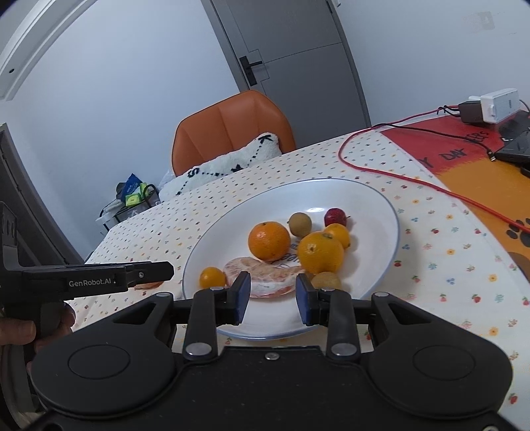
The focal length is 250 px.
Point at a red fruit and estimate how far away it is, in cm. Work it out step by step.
Pixel: (335, 214)
Edges: (324, 217), (346, 217)
Size in the image = 346 - 324 = 22 px
Physical size ≈ 2.3 cm
Distance from the camera = focal length * physical size / size in the image = 250 * 2.3 / 22 = 26.1 cm
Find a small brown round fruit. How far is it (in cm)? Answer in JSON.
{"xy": [300, 225], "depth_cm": 25.6}
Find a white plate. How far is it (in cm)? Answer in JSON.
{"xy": [372, 223], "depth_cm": 22.0}
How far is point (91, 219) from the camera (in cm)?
219.4
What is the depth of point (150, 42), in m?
1.39
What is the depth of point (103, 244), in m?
0.53
